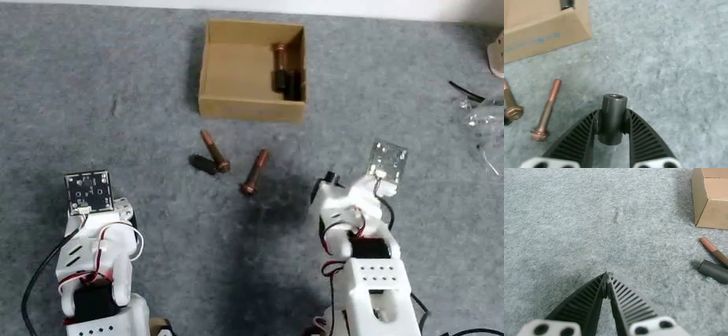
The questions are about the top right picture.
depth to the sleeve seen at (612, 122) (cm)	12.0
the surface at (597, 77) z-depth (cm)	19.4
the surface at (668, 106) camera depth (cm)	16.1
